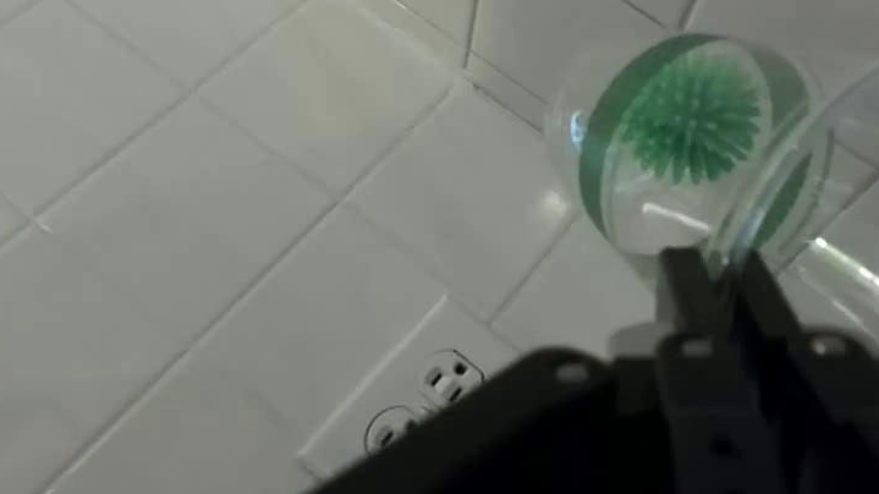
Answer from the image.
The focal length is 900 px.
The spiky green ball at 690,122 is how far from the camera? 19.4 cm.
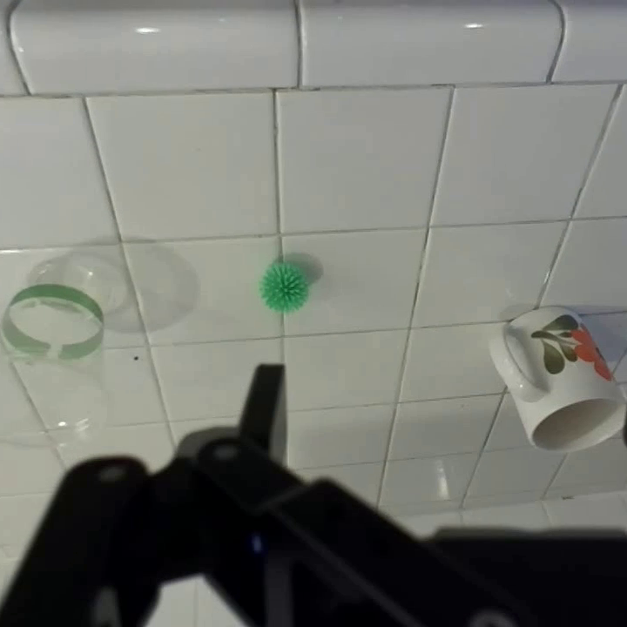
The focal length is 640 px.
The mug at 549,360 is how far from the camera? 52.2 cm.
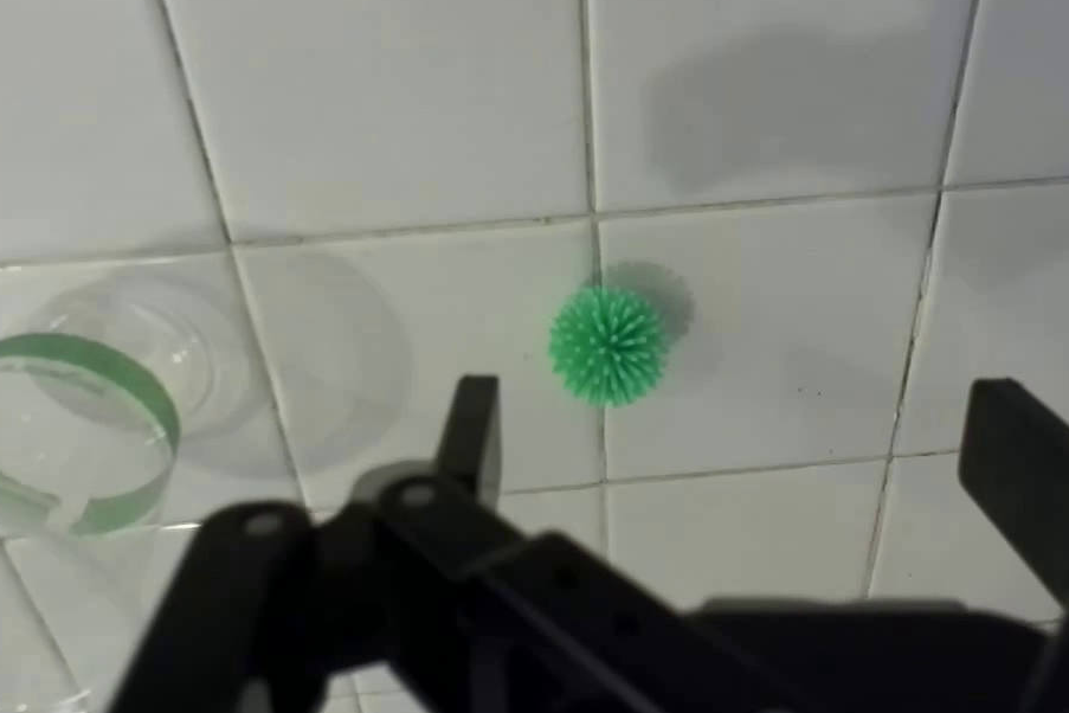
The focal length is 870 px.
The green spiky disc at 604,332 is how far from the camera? 27.3 cm.
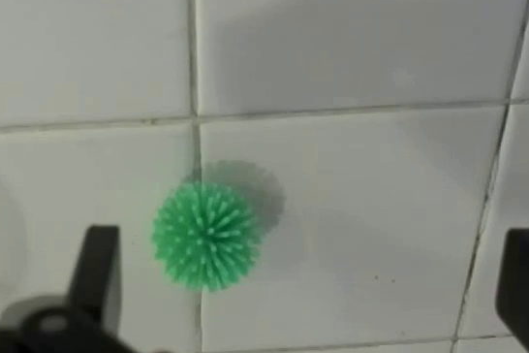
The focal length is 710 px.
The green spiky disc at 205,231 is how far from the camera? 24.7 cm.
